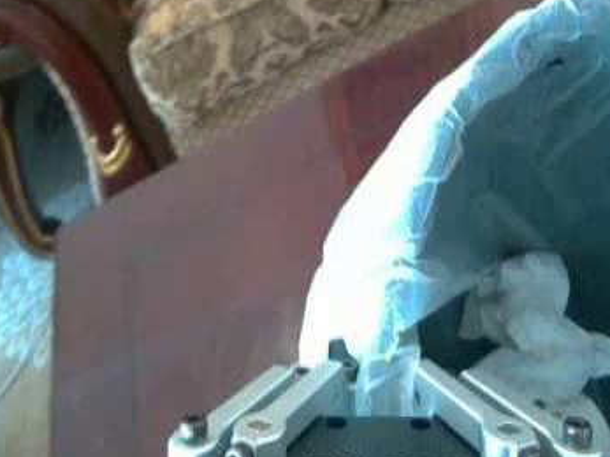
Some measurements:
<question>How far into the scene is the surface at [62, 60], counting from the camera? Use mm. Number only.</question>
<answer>1118</answer>
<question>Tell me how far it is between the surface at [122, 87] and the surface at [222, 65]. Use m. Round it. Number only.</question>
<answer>0.21</answer>
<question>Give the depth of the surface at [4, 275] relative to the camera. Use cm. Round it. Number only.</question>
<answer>155</answer>
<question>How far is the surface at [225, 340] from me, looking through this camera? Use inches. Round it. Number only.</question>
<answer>25</answer>
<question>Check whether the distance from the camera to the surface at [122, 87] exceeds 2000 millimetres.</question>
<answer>Nope.</answer>
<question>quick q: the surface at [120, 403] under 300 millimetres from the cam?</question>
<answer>Nope.</answer>
